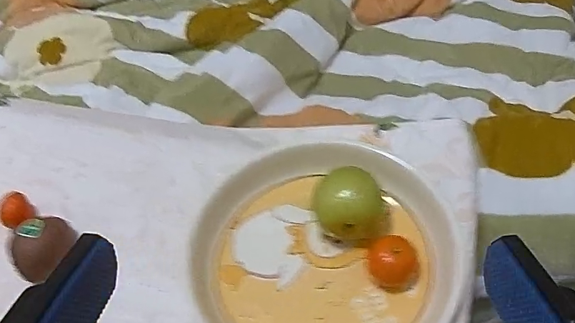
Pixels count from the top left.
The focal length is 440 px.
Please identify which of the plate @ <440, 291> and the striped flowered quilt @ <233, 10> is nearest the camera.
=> the plate
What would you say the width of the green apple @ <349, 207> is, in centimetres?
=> 5.1 cm
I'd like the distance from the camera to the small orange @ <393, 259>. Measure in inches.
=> 11.2 in
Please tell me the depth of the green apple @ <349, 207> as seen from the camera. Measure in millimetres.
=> 299 mm
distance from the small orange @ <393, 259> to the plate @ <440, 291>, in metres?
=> 0.044 m
